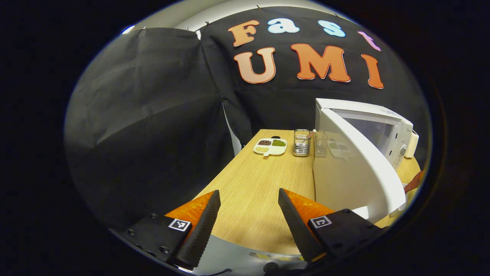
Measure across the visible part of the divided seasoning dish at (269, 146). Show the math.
Actual size ≈ 15.8 cm
Edges: (253, 147), (286, 147)
Size in pixels = 286 - 253 = 33 px
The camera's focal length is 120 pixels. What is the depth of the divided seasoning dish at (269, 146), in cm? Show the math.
Distance = focal length · actual size / size in pixels = 120 · 15.8 / 33 = 57.5 cm
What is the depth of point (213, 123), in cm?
91.1
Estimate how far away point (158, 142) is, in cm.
53.1
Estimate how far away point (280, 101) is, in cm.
78.3
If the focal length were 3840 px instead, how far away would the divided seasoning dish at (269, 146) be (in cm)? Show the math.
Distance = focal length · actual size / size in pixels = 3840 · 15.8 / 33 = 1838.5 cm
